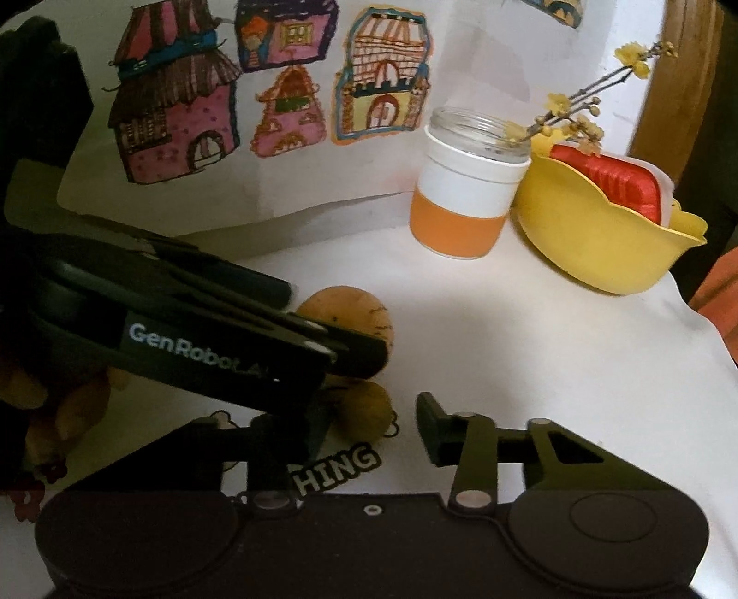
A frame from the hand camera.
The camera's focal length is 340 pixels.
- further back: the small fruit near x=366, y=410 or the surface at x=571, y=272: The surface at x=571, y=272.
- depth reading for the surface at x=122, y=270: 2.8 inches.
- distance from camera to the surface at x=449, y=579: 1.5 inches.
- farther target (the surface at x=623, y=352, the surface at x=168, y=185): The surface at x=623, y=352.
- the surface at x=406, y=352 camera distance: 8.1 inches.
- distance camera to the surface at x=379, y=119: 8.6 inches.
